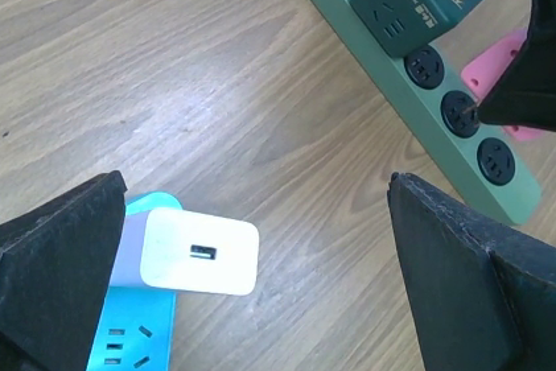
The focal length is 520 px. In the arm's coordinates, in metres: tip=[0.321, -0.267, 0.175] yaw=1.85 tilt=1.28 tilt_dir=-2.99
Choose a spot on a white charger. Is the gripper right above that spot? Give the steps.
White charger: at (181, 250)
Where the gripper would land: (190, 222)
Gap right in the picture ≈ -0.003 m
Gap up in the picture ≈ -0.012 m
Picture right, in the arm's axes = (cos(yaw), sin(yaw)) = (cos(1.85), sin(1.85)) = (-0.276, 0.961)
Picture up, in the arm's axes = (-sin(yaw), cos(yaw)) = (-0.961, -0.276)
Move = gap right × picture right + gap up × picture up = -0.003 × (-0.276, 0.961) + (-0.012) × (-0.961, -0.276) = (0.012, 0.000) m
New position = tip + move = (0.321, -0.267) + (0.012, 0.000) = (0.333, -0.267) m
Length of the move = √(0.012² + 0.000²) = 0.012 m
Lined up (within 0.02 m)? 0.012 < 0.02, so yes
